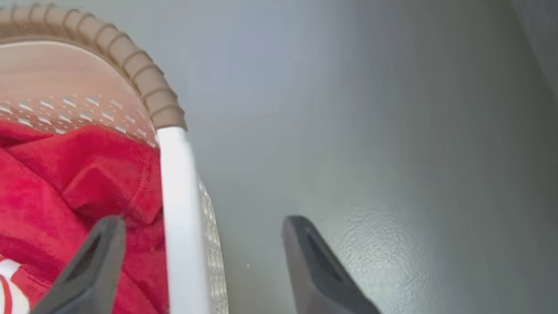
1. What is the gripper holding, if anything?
The gripper doesn't appear to be holding anything, as its fingers are open on either side of the white rim.
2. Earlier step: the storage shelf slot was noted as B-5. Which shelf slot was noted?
Slot B-5
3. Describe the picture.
A white basket with a brown wrapped section on its rim holds red fabric on a plain grey surface, with two dark gripper fingers at the bottom of the view.
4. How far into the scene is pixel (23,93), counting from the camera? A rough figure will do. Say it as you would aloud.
sixteen centimetres
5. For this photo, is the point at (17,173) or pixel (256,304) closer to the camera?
the point at (17,173)
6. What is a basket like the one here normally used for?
It is normally used for holding or carrying things such as laundry.
